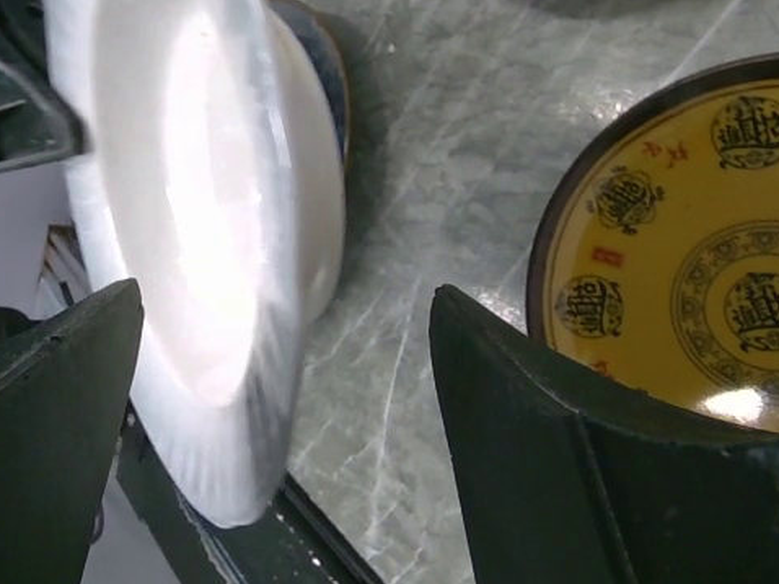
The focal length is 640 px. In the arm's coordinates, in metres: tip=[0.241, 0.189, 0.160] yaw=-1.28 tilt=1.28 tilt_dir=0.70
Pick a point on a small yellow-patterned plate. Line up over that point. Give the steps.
Small yellow-patterned plate: pixel (670, 278)
Spot straight below the gripper: (603, 312)
Error right in the picture ≈ 0.024 m
Error up in the picture ≈ 0.011 m
Picture right, in the arm's axes = (cos(yaw), sin(yaw)) = (cos(-1.28), sin(-1.28)) = (0.287, -0.958)
Picture up, in the arm's axes = (-sin(yaw), cos(yaw)) = (0.958, 0.287)
Move = error right × picture right + error up × picture up = 0.024 × (0.287, -0.958) + 0.011 × (0.958, 0.287) = (0.017, -0.020) m
Goal = tip + move = (0.241, 0.189) + (0.017, -0.020) = (0.258, 0.169) m
Distance to move = √(0.017² + (-0.020)²) = 0.026 m
Lined up to begin with (within 0.02 m)? 0.026 ≥ 0.02, so no
